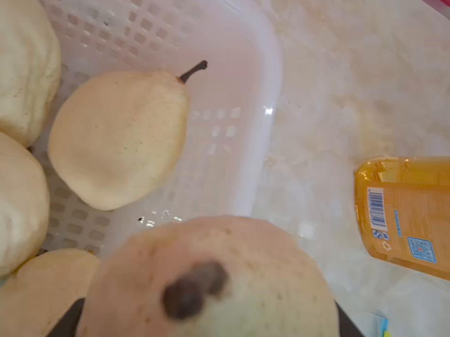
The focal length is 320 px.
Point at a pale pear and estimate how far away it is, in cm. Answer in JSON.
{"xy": [207, 327], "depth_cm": 6.3}
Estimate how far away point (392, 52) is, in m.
0.370
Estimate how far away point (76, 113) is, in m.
0.171
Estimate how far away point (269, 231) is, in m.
0.081
